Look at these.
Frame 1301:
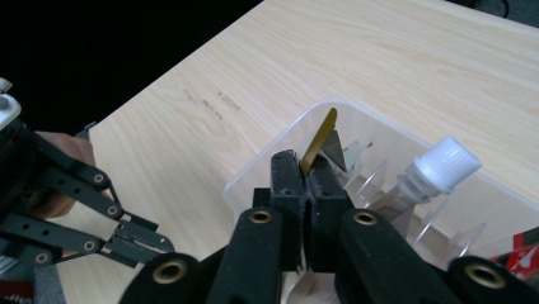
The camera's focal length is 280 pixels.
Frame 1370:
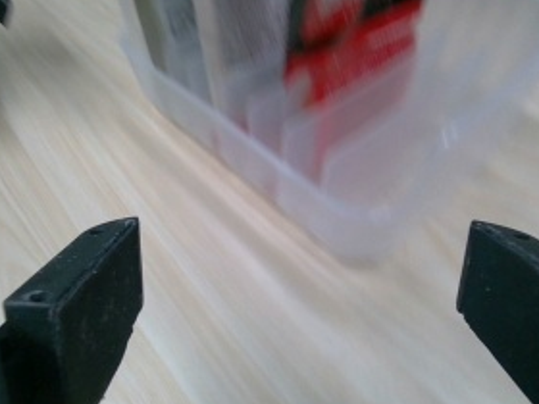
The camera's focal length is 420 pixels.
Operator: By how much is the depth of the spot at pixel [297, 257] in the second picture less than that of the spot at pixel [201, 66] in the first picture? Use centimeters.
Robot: 21.7
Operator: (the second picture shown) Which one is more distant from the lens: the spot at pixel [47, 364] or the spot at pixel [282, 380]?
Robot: spot at pixel [282, 380]
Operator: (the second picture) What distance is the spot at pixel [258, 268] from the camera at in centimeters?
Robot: 21.7
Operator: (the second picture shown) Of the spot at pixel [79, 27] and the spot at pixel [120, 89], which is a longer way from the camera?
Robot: spot at pixel [79, 27]
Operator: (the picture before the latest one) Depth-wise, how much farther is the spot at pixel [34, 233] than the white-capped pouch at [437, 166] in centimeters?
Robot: 5.2
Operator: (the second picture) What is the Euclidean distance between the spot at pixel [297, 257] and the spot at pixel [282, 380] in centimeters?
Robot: 6.3
